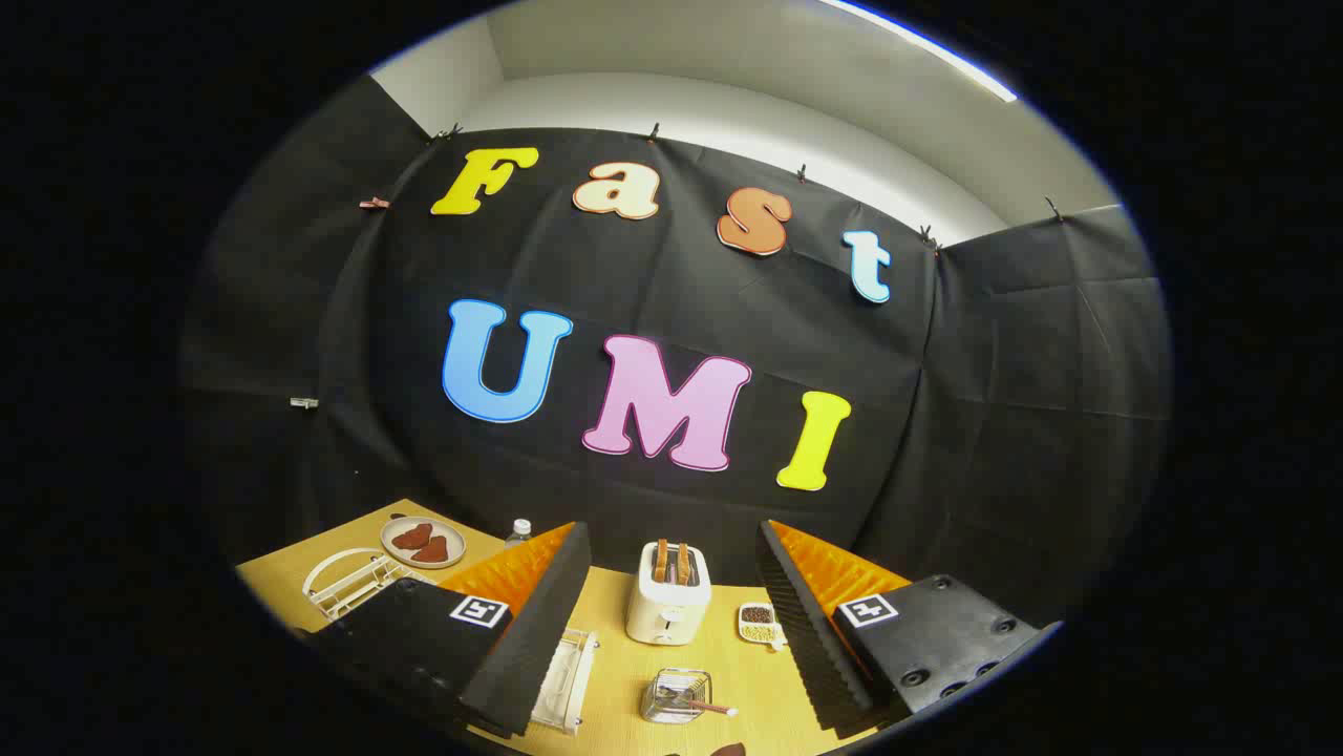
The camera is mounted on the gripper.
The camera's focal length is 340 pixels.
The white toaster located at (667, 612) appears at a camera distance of 15.7 inches.
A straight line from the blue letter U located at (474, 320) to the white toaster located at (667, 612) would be 30.6 inches long.
